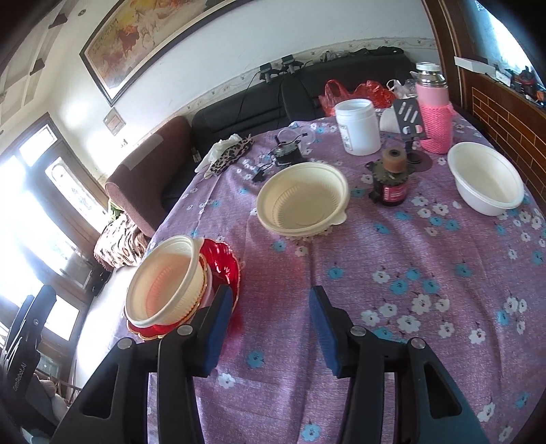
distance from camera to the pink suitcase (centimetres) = Pink suitcase not visible
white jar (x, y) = (358, 126)
